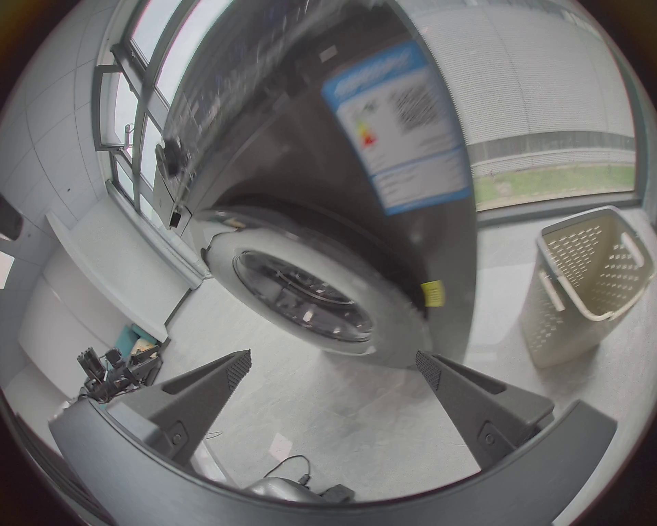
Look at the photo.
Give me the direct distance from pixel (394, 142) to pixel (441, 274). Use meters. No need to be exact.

approx 0.14 meters

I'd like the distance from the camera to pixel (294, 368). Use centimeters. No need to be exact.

79 centimeters, roughly.

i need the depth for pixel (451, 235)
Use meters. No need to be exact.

About 0.14 meters.

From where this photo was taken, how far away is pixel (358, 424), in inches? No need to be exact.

Around 19 inches.

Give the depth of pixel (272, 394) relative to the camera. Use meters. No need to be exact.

I'd estimate 0.73 meters.

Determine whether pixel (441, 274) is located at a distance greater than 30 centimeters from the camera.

No.

